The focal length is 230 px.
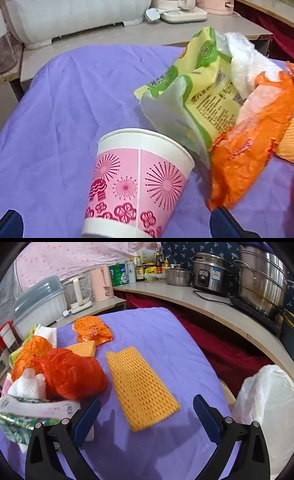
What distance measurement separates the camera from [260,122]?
0.166m

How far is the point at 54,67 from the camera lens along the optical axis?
367 mm

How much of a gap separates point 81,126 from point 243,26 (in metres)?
0.599

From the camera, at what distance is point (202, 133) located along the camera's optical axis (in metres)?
0.182

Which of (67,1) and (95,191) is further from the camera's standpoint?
(67,1)

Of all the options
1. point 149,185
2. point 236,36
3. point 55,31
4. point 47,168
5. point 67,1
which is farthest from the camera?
point 55,31

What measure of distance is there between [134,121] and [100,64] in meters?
0.149

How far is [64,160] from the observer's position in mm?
223

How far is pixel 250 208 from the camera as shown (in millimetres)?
184

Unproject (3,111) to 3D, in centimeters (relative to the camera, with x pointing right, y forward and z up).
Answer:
(-32.9, 46.0, 2.3)

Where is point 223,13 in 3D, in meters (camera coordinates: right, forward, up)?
(0.265, 0.684, 0.354)

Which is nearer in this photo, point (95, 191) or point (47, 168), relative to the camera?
point (95, 191)

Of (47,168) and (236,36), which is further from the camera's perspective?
(236,36)

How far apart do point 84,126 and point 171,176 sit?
0.137 m

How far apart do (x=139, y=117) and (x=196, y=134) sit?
10.2 centimetres

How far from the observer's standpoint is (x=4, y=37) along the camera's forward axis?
401mm

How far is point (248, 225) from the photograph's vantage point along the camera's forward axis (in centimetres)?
17.2

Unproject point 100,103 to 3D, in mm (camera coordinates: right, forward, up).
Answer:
(-59, 290, 20)

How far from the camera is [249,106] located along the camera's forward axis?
0.565 feet

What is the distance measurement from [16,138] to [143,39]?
1.237 ft

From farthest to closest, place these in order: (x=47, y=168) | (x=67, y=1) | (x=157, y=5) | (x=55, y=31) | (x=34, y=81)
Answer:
1. (x=157, y=5)
2. (x=55, y=31)
3. (x=67, y=1)
4. (x=34, y=81)
5. (x=47, y=168)

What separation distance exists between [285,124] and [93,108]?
218 mm

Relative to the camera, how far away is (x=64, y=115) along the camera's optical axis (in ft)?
0.902
